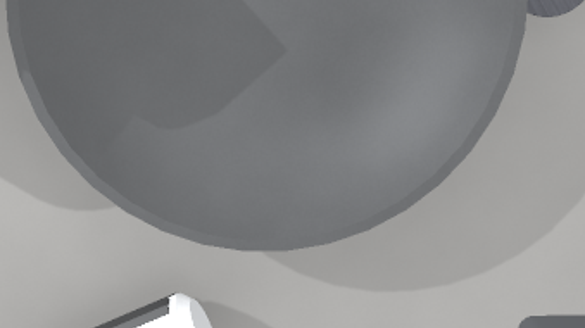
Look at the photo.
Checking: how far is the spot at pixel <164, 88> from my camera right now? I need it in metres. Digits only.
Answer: 0.210
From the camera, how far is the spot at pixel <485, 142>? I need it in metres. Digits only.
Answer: 0.226
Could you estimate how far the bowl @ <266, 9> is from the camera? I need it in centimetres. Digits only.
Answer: 20.6
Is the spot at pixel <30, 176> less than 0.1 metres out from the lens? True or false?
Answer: False
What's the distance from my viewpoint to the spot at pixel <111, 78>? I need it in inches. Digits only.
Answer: 8.0
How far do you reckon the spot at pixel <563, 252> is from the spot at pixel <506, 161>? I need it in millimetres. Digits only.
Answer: 34
